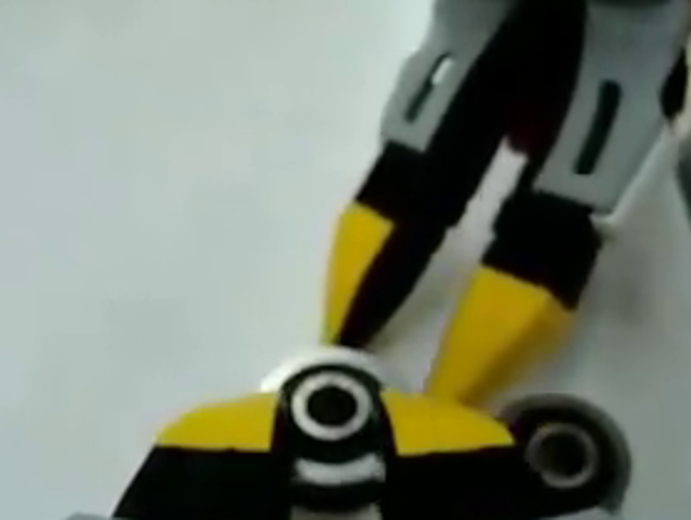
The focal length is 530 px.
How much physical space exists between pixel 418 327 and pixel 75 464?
4.62 inches

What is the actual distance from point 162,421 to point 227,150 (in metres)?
0.15

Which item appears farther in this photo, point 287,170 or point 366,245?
point 287,170

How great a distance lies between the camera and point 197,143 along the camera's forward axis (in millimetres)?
255

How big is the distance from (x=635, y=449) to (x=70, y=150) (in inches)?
11.13

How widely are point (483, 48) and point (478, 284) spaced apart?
0.07 m

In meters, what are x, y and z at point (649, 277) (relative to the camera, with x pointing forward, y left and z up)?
(0.191, -0.124, -0.013)

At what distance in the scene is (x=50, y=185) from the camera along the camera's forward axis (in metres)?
0.23

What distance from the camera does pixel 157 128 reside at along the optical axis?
0.871 ft

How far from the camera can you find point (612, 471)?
11.5 cm

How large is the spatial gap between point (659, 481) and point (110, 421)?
165 mm

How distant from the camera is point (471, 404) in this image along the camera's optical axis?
0.13 meters

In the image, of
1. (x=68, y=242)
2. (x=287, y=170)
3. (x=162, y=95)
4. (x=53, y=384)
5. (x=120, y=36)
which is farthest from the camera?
(x=120, y=36)

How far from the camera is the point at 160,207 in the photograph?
0.22 meters

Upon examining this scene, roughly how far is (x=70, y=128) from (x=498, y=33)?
23.7 cm

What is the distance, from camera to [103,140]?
0.26 meters

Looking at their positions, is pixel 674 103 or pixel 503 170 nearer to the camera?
pixel 674 103

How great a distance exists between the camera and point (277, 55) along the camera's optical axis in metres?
0.34

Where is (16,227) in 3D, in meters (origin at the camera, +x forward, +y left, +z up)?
(0.203, 0.146, 0.008)

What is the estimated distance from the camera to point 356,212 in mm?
162

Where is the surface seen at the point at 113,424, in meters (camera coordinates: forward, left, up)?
(0.144, 0.068, -0.053)

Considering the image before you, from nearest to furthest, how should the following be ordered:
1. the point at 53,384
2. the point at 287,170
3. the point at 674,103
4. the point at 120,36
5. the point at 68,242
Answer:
the point at 674,103 → the point at 53,384 → the point at 68,242 → the point at 287,170 → the point at 120,36

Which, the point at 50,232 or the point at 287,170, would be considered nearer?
the point at 50,232
